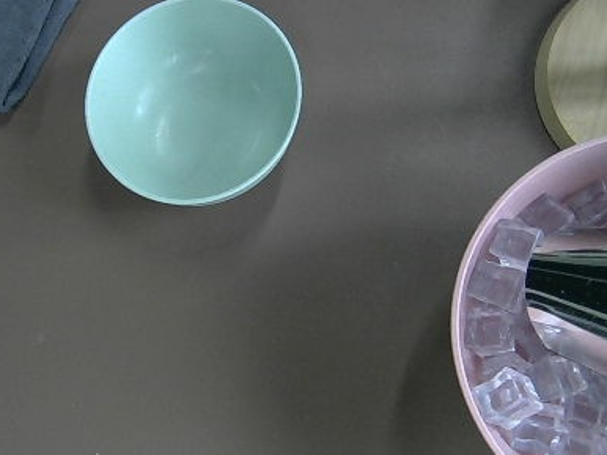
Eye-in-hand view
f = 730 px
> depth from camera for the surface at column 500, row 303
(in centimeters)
approximately 39.0cm
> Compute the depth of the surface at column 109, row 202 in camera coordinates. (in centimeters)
approximately 48.7cm
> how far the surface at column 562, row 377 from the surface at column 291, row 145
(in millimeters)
approximately 217mm
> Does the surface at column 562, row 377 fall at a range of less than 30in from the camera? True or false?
true
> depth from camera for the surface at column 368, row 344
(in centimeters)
approximately 45.1cm
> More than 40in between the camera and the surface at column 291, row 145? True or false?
false
